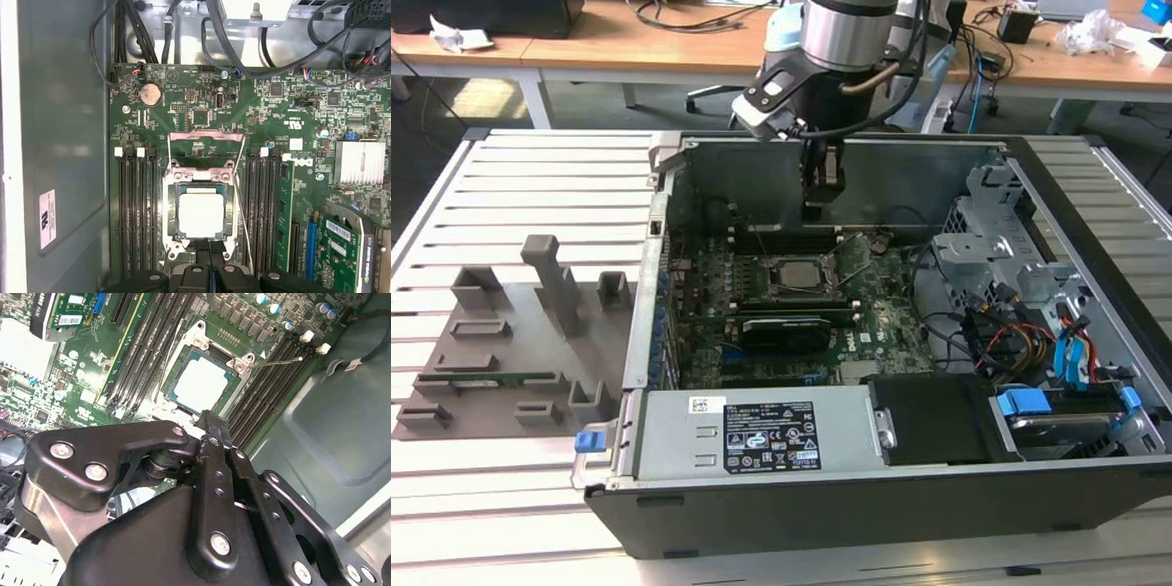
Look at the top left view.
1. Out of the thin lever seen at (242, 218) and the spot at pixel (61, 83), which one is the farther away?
The thin lever seen at (242, 218).
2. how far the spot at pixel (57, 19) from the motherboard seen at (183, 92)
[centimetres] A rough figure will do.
12 centimetres.
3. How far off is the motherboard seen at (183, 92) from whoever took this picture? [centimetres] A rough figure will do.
25 centimetres.
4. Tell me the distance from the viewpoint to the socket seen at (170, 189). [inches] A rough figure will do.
10 inches.
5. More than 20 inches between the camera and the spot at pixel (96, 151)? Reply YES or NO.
NO.
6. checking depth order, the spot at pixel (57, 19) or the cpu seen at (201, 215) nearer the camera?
The spot at pixel (57, 19).
